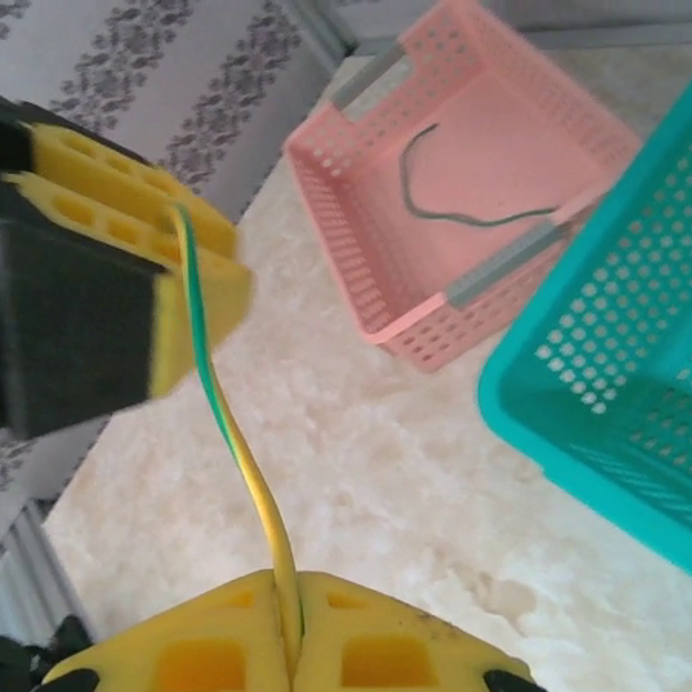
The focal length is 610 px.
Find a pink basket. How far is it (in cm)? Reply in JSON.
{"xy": [522, 142], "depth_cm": 51.7}
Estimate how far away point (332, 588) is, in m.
0.084
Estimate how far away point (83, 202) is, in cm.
13.8
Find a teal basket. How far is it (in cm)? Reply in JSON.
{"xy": [634, 377], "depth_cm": 37.1}
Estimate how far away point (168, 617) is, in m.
0.076
